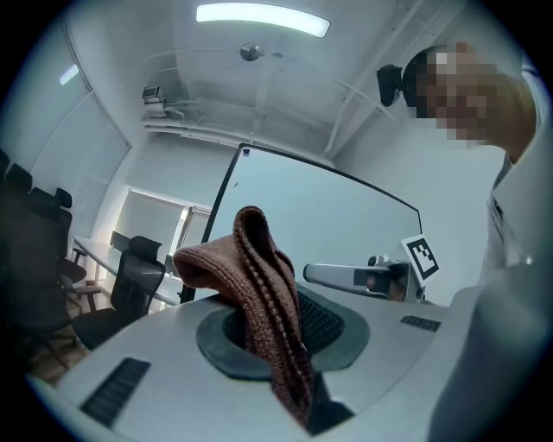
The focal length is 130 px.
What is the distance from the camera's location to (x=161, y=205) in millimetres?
1684

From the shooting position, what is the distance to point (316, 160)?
74.79 inches

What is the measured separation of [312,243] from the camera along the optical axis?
1.502 ft

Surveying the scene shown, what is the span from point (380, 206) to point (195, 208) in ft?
7.084

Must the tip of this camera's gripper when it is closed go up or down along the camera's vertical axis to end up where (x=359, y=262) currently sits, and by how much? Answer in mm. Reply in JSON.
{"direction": "down", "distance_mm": 119}

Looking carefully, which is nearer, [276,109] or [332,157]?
[276,109]

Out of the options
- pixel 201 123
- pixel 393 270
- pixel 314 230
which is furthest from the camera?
pixel 201 123

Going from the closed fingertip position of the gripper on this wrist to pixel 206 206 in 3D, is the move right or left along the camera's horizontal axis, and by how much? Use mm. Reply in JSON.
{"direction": "left", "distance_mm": 1045}

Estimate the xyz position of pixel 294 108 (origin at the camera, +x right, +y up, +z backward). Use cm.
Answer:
(28.6, 194.3, -184.2)

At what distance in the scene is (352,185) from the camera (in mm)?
566

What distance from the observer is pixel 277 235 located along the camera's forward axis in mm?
444

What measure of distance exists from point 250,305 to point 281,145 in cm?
205.8

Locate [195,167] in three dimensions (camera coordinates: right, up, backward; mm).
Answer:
(-1337, 867, -1836)

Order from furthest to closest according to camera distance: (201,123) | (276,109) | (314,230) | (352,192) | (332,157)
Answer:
(332,157)
(276,109)
(201,123)
(352,192)
(314,230)

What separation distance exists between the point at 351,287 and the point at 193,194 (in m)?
2.162

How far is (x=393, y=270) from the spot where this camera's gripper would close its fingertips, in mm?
129

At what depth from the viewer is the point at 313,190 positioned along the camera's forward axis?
1.697ft

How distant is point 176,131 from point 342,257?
2.732m

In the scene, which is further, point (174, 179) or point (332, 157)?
point (332, 157)

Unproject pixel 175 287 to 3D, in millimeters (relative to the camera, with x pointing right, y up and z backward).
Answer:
(-1041, -697, -1042)

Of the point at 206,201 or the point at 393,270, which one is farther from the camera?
the point at 206,201

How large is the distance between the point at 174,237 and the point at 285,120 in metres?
2.771

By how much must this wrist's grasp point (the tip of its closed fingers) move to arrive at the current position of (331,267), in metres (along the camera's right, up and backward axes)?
(0.058, -0.005, -0.039)

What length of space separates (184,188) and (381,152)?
115.83 inches

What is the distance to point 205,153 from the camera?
6.270ft

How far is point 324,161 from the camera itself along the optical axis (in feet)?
6.222

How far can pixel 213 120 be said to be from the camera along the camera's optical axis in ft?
7.069
